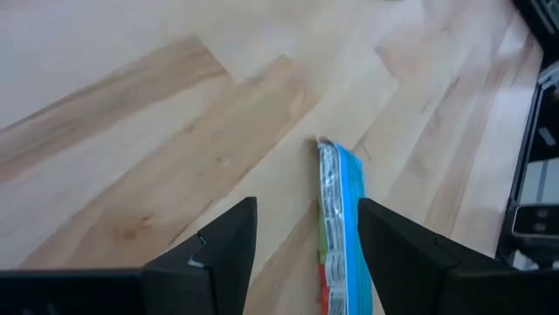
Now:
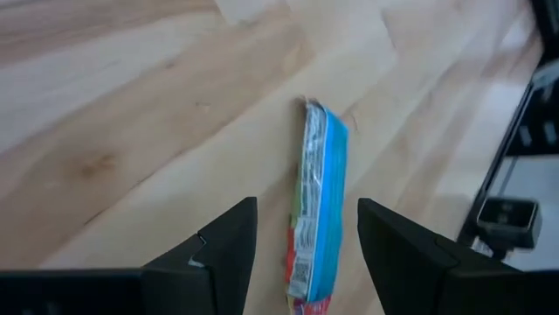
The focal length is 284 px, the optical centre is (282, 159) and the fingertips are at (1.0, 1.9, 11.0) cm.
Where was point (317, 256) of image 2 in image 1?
[350, 288]
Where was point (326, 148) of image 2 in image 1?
[342, 181]
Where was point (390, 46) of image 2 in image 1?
[389, 76]
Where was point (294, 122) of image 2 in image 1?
[309, 163]
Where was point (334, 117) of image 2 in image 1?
[345, 151]
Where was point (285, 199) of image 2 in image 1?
[312, 237]
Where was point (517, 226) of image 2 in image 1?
[556, 233]
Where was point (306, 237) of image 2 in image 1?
[336, 271]
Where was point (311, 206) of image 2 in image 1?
[337, 239]
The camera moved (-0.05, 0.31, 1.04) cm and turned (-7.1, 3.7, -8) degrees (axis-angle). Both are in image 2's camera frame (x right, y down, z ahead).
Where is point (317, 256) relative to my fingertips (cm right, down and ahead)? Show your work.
Match in image 1: (350, 288)
Lens distortion: small
Corrected for the turn = (350, 288) rotated by (7.1, -3.7, 8) degrees = (313, 253)
Parallax in x = 313 - 317 = -4 px, too small to triangulate
Depth ≈ 14.9 cm
Right of the camera = (x - centre x) · depth / focal length = (317 - 282) · 14.9 / 284 = 1.8 cm
Down from the camera = (y - centre y) · depth / focal length = (256 - 159) · 14.9 / 284 = 5.1 cm
Offset = (right, down, depth) - fingertips = (1.8, 5.1, 14.9) - (1.0, 1.9, 11.0) = (0.8, 3.2, 3.9) cm
Between the fingers? no
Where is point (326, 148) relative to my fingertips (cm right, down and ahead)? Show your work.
Match in image 1: (342, 181)
Lens distortion: small
Corrected for the turn = (342, 181) rotated by (7.1, -3.7, 8) degrees = (322, 153)
Parallax in y = 153 - 148 = 5 px, too small to triangulate
Depth ≈ 16.4 cm
Right of the camera = (x - centre x) · depth / focal length = (326 - 282) · 16.4 / 284 = 2.5 cm
Down from the camera = (y - centre y) · depth / focal length = (148 - 159) · 16.4 / 284 = -0.6 cm
Offset = (right, down, depth) - fingertips = (2.5, -0.6, 16.4) - (1.0, 1.9, 11.0) = (1.5, -2.5, 5.4) cm
Between the fingers? no
